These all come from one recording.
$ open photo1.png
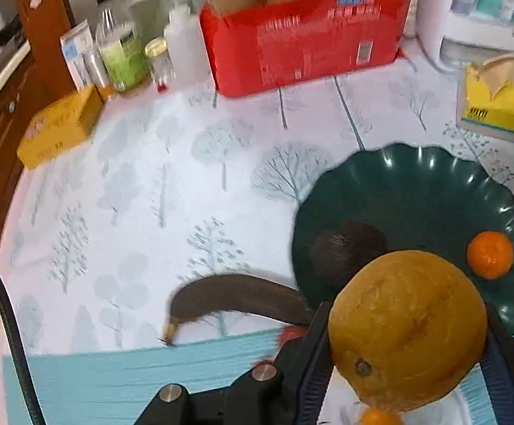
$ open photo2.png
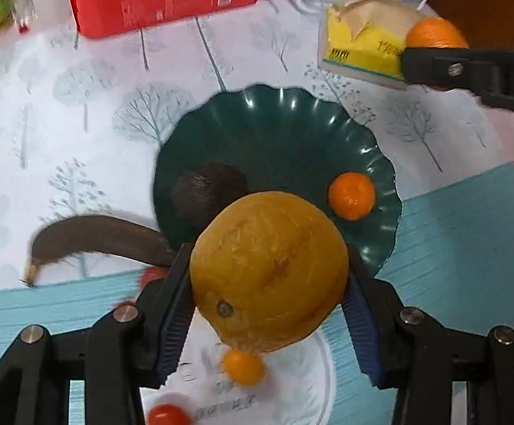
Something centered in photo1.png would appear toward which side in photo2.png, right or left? Left.
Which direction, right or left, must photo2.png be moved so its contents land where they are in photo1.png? Right.
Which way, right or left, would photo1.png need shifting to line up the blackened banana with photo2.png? Left.
